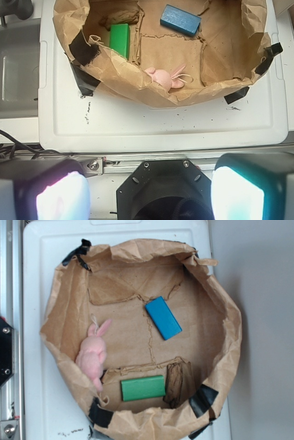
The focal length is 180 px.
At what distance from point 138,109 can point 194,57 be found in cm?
12.6

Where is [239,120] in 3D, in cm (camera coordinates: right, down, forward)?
(15.4, 1.8, 28.9)

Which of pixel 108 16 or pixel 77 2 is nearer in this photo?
pixel 77 2

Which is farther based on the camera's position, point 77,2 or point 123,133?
point 123,133

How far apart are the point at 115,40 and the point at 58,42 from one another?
0.109 m

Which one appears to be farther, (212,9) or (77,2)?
(212,9)

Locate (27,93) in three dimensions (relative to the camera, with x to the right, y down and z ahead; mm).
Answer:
(-214, -28, 300)

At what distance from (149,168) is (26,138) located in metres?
0.222

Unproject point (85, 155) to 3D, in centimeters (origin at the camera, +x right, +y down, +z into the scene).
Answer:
(-10.3, 7.7, 28.7)

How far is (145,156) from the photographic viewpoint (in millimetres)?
284

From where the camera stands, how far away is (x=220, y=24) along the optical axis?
29.1cm

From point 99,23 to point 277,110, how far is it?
33.7 cm

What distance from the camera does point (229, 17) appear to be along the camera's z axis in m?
0.288

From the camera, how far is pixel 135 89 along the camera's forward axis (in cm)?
17.4

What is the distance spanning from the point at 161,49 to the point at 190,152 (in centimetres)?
17.8

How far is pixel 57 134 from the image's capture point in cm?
28.6

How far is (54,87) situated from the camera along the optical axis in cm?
29.2

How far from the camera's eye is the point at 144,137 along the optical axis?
28.5 centimetres

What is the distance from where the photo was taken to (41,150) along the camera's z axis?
0.957ft

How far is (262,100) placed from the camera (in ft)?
0.954

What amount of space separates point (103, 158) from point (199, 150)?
158mm
